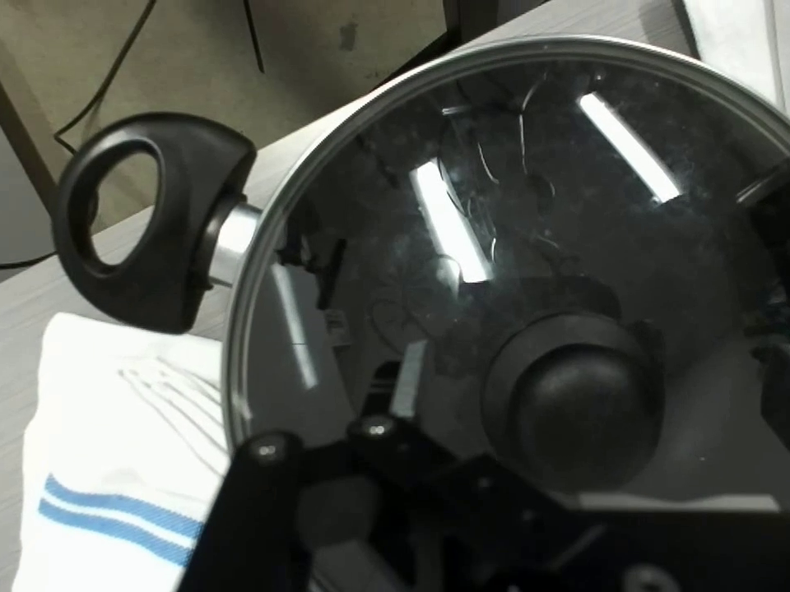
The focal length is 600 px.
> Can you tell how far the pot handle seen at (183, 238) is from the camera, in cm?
approximately 22.2 centimeters
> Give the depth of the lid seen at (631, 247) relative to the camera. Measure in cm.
approximately 21.1 centimeters
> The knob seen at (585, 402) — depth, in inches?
approximately 6.7 inches
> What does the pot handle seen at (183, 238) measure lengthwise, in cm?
approximately 7.8 centimeters
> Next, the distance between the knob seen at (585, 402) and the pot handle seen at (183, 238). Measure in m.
approximately 0.157 meters
